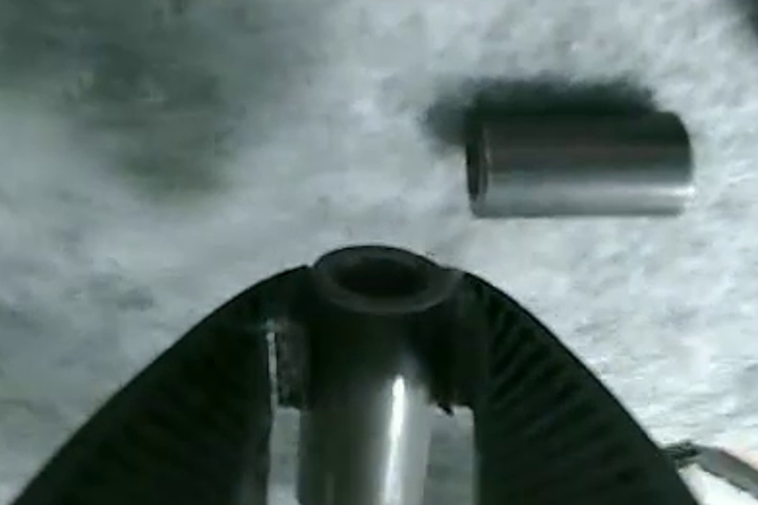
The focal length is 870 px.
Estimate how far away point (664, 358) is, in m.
0.198
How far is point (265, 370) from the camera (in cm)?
10.5
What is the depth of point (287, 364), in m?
0.109
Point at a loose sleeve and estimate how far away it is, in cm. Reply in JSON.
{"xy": [579, 161], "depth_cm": 13.4}
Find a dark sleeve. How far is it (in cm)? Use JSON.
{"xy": [358, 411], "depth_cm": 10.9}
